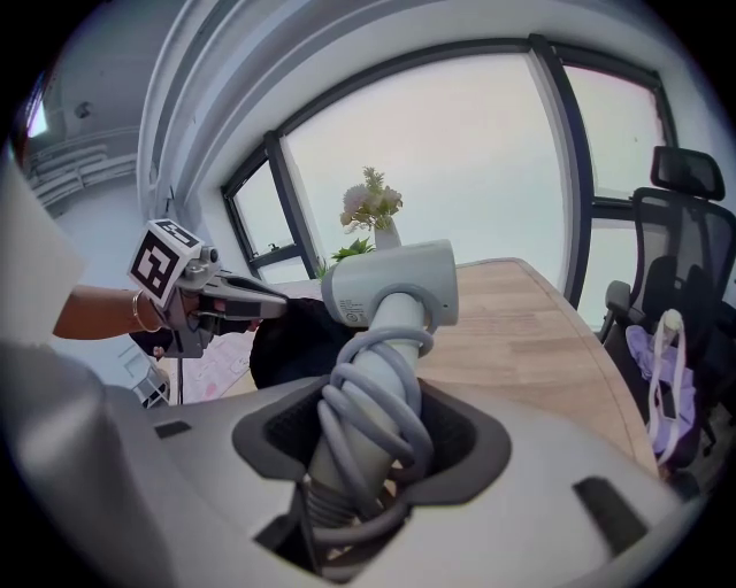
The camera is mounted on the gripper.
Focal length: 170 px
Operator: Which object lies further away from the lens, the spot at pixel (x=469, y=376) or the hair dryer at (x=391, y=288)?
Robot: spot at pixel (x=469, y=376)
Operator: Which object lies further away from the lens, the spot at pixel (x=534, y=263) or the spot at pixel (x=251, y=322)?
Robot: spot at pixel (x=534, y=263)
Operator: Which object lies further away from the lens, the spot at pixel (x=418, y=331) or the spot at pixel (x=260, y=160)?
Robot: spot at pixel (x=260, y=160)
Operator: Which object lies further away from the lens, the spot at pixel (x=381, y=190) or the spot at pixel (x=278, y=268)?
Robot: spot at pixel (x=278, y=268)
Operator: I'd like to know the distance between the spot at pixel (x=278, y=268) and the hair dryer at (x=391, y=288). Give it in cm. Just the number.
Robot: 174
